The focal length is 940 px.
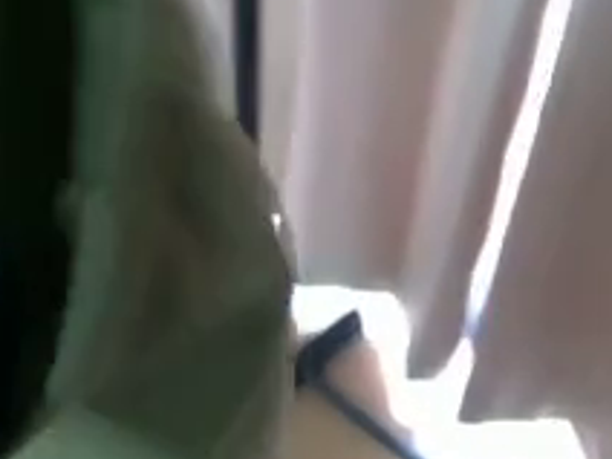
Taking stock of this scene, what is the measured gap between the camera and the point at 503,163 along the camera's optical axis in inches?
33.22

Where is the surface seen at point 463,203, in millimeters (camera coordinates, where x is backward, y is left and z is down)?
(-910, -151, -24)

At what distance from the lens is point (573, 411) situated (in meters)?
1.007

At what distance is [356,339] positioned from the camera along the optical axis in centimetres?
111.2

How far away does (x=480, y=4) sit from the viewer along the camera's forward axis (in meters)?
0.751

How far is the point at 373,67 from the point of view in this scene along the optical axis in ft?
2.741

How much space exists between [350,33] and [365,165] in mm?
159

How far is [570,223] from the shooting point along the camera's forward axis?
0.828 metres

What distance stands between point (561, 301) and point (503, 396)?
177 mm

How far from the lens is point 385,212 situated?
98.6 centimetres

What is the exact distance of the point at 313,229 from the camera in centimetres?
108.4

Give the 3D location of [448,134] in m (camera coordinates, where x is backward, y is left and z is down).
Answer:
(-0.864, -0.129, -0.085)

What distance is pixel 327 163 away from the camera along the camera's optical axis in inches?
38.31

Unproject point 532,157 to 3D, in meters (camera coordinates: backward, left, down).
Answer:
(-0.799, -0.190, -0.059)

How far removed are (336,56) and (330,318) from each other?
0.376 meters
